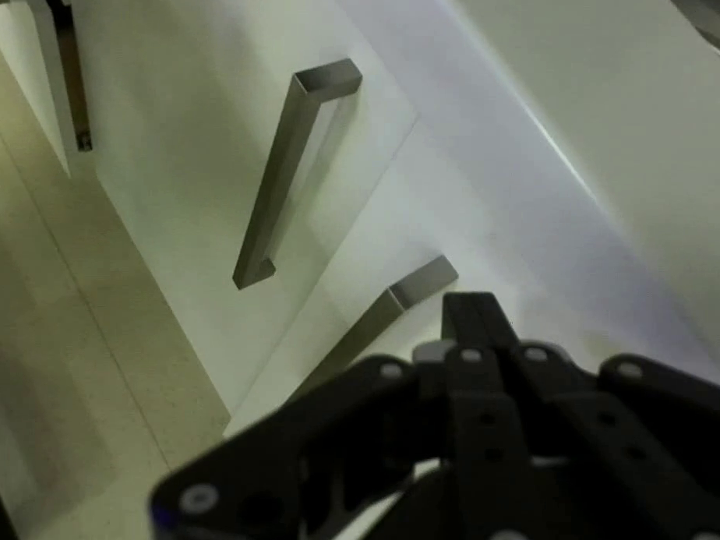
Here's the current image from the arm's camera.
<question>What's the distance to pixel (295, 264) from the camera position? Answer in a sentence.</question>
<answer>Its depth is about 18.6 inches.</answer>
<question>Relative to pixel (504, 218), how far back does pixel (272, 178) sit? Tell me briefly.</question>
<answer>Roughly 5.6 inches.</answer>
<question>what is distance of pixel (423, 507) to the camera
Answer in a sentence.</question>
<answer>It's roughly 3.4 inches from the lens.</answer>
<question>Could you estimate how far pixel (702, 384) is from the camera? Answer in a sentence.</question>
<answer>I'd say 4.5 inches.</answer>
<question>Checking: how far is pixel (133, 322) from my camera right now? Answer in a sentence.</question>
<answer>It's roughly 38.7 inches from the lens.</answer>
